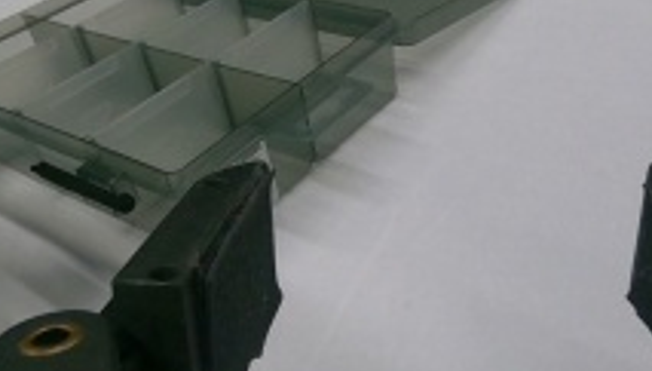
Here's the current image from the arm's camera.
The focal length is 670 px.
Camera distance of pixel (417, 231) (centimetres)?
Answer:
About 24.0 cm.
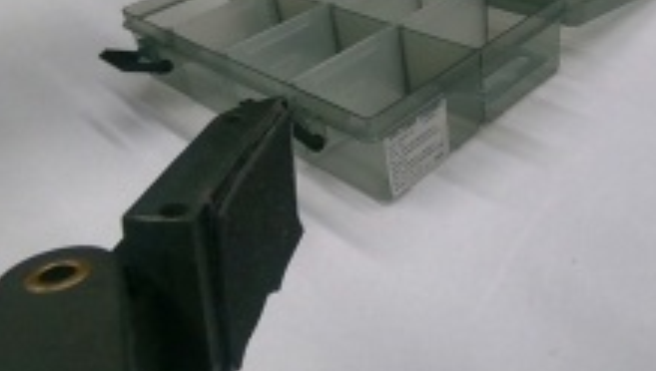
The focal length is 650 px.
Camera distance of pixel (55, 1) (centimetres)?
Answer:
About 51.2 cm.
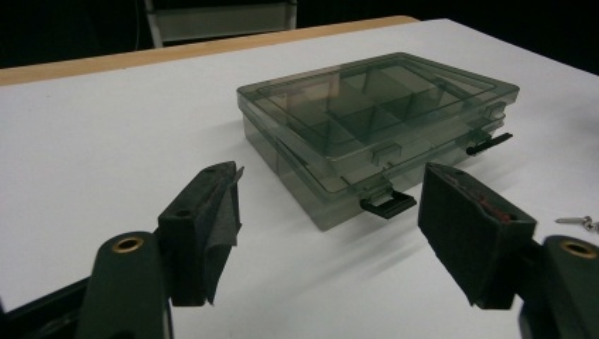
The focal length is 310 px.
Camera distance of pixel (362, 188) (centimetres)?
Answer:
About 19.6 cm.
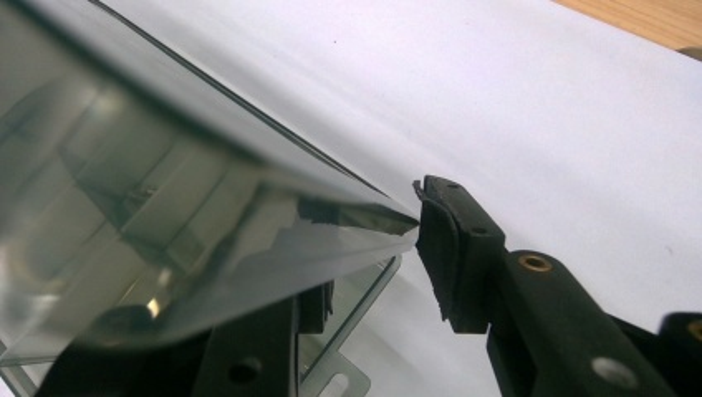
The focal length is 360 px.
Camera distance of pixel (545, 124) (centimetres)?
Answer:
About 19.7 cm.
